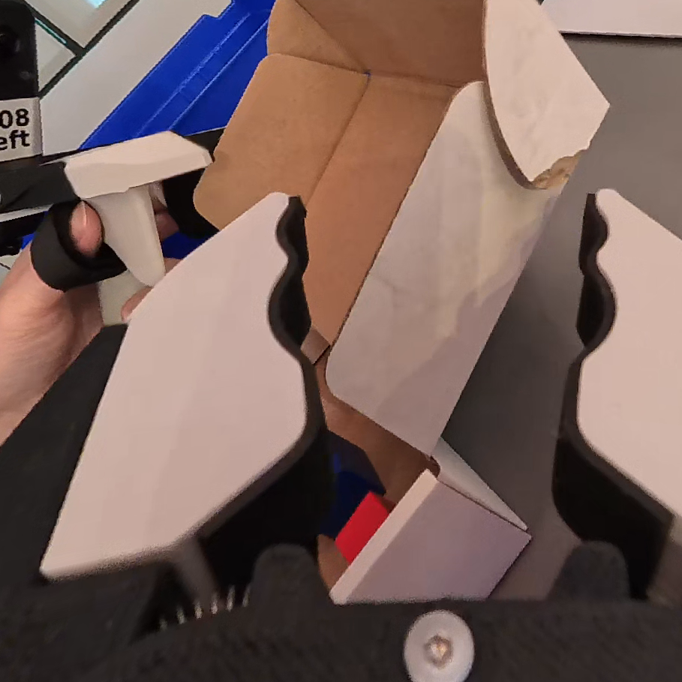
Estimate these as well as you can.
Operator: Find how much deeper the surface at x=259, y=159 is than the surface at x=73, y=404 in this image. Use centimetres.
Robot: 16.5
Operator: What is the depth value of the surface at x=199, y=187 in centimetres?
Robot: 26.1
Operator: Order the surface at x=212, y=295 and the surface at x=36, y=208 by distance to the camera: which is closest?
Robot: surface at x=212, y=295
Operator: distance camera the surface at x=180, y=270
Use centimetres.
Robot: 10.8
